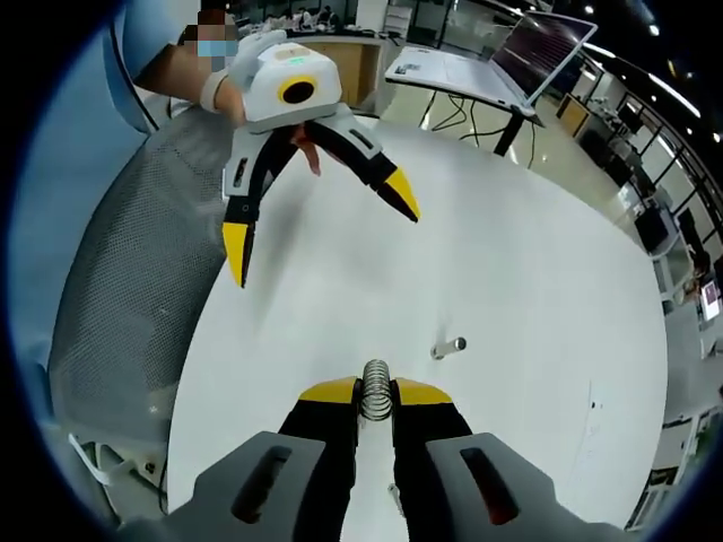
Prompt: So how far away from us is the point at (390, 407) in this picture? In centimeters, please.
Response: ~10.0 cm.

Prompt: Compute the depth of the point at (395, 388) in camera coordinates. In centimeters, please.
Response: ~10.3 cm.

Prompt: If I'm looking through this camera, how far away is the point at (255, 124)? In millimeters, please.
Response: ~139 mm.

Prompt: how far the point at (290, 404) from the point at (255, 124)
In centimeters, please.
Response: ~24.9 cm.

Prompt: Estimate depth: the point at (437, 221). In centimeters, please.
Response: ~31.6 cm.

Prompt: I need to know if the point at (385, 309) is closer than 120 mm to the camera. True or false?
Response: False.

